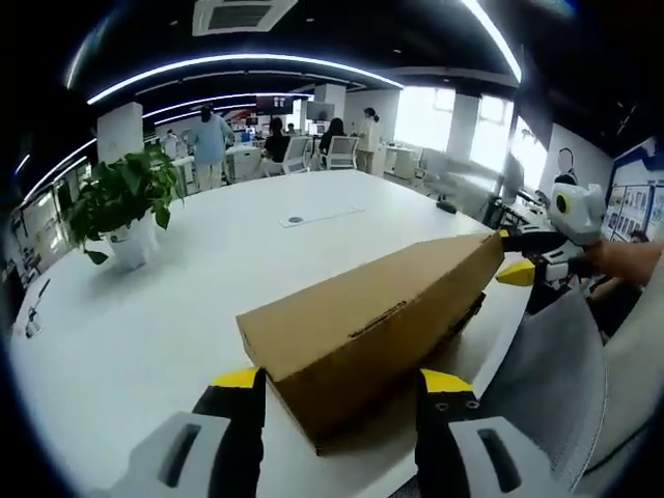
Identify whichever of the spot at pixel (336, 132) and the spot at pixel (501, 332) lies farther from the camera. spot at pixel (336, 132)
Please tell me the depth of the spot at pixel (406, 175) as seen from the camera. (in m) 4.4
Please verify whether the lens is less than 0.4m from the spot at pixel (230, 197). No
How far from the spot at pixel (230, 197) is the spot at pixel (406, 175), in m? 4.5
